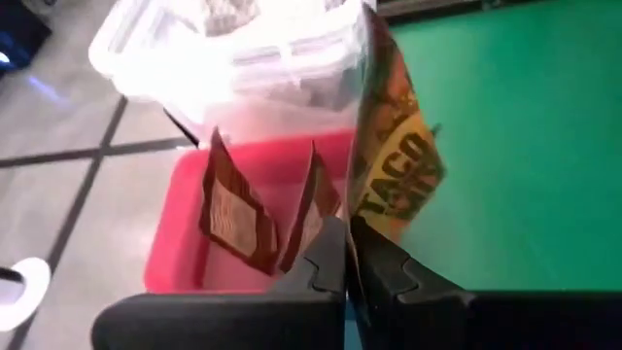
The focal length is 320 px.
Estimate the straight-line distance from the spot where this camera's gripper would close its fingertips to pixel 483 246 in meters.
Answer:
0.152

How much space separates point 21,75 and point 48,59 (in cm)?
18.9

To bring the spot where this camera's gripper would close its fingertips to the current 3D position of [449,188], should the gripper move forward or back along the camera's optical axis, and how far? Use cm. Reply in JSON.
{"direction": "forward", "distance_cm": 12.8}

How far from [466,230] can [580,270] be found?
0.069 meters

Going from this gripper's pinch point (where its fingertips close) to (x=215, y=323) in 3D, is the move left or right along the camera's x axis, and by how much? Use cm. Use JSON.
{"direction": "left", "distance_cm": 2.1}

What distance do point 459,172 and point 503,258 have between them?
0.222 feet

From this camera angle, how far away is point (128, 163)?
1.402m

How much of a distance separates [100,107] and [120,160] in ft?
1.643

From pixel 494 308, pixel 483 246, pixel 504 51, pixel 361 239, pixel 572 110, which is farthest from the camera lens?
pixel 504 51

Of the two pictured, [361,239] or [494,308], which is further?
[361,239]

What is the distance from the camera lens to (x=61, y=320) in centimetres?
113.8

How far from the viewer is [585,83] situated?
250 millimetres

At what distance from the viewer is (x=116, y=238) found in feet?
4.063

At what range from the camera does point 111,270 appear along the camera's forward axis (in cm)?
118.0

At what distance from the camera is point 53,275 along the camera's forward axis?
1.227 m

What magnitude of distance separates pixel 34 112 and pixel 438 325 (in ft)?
8.034

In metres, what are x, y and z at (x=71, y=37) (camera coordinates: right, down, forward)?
(-1.659, -0.966, 2.131)

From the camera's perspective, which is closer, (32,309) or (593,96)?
(593,96)

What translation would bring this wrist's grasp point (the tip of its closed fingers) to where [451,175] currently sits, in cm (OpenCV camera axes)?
(9.6, -2.1, 13.1)

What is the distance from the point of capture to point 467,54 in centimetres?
28.6

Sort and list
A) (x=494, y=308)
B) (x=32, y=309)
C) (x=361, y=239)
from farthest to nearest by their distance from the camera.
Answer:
(x=32, y=309), (x=361, y=239), (x=494, y=308)

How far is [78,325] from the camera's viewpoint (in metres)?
1.116

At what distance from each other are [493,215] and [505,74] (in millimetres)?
131

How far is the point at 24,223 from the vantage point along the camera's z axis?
1389 mm

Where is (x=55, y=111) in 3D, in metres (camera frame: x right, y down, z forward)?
(-1.469, -0.383, 1.773)

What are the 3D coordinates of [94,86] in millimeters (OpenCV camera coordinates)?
(-1266, -535, 1802)

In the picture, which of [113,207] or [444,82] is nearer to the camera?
[444,82]
